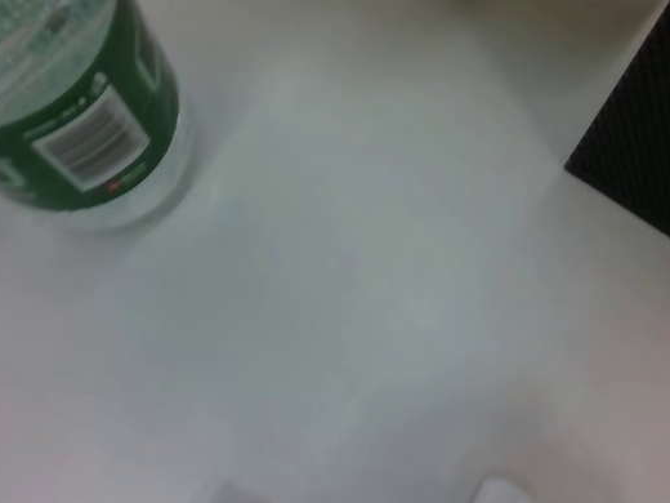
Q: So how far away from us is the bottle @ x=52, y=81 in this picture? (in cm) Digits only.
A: 15.9
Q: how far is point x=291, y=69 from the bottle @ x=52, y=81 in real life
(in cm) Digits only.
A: 10.2
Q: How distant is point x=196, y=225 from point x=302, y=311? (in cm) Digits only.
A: 4.2
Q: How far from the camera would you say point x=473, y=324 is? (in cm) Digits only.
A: 22.3
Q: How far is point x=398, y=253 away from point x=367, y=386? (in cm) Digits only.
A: 4.0
